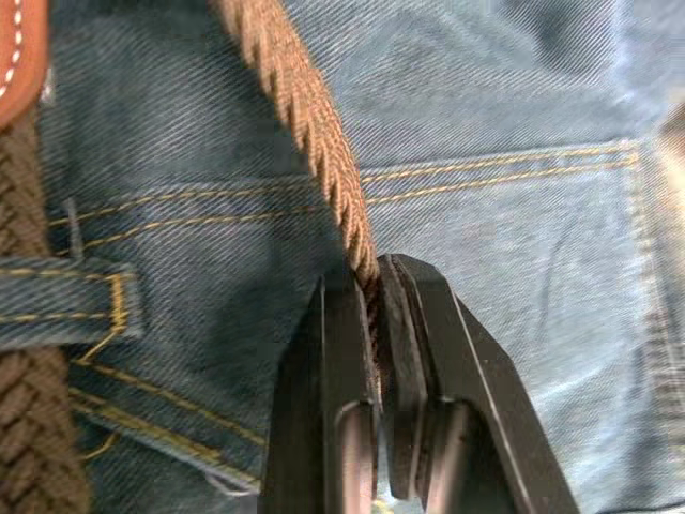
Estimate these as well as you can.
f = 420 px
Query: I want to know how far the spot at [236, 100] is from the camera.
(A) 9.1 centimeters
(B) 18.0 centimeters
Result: (A) 9.1 centimeters
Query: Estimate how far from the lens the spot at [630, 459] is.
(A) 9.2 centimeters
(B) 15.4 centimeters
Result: (B) 15.4 centimeters
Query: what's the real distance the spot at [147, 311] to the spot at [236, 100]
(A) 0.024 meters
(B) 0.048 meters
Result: (B) 0.048 meters
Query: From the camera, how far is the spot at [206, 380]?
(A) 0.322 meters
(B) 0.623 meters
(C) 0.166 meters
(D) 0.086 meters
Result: (D) 0.086 meters
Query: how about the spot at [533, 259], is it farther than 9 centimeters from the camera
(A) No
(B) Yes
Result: (B) Yes
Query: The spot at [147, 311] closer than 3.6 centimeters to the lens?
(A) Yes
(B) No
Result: (B) No
